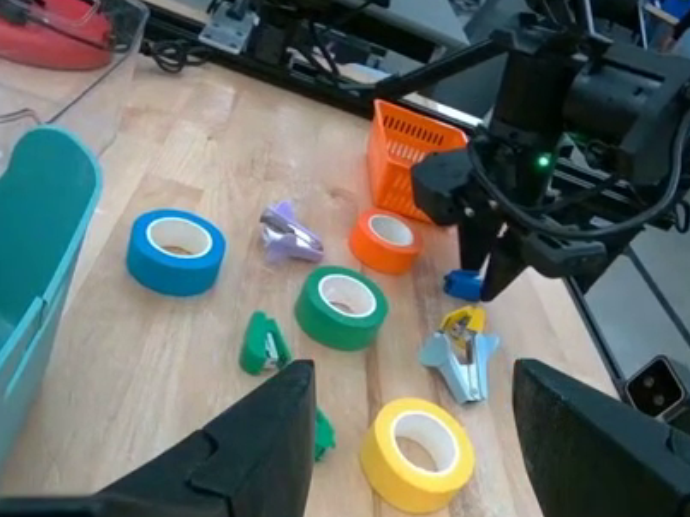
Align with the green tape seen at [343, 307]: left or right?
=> The answer is left.
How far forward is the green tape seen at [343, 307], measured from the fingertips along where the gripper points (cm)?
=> About 26.0 cm, forward only.
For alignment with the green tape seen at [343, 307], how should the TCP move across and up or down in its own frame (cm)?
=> It's 2.3 cm left and 9.3 cm down.
